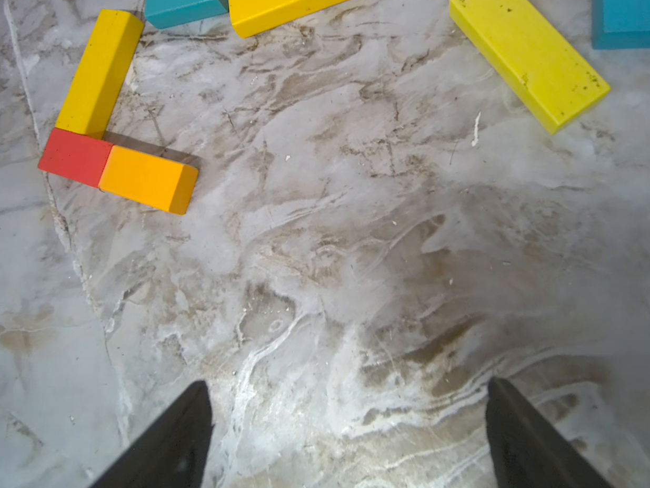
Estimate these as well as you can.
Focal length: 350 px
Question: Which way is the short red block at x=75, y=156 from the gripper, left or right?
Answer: left

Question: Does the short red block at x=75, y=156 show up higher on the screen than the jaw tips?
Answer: yes

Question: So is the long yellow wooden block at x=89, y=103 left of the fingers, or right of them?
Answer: left

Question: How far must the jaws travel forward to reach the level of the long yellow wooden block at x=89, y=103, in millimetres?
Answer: 188

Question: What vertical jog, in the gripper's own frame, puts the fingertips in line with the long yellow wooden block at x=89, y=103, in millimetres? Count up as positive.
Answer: 31

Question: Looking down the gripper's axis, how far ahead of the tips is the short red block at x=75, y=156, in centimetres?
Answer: 16.5

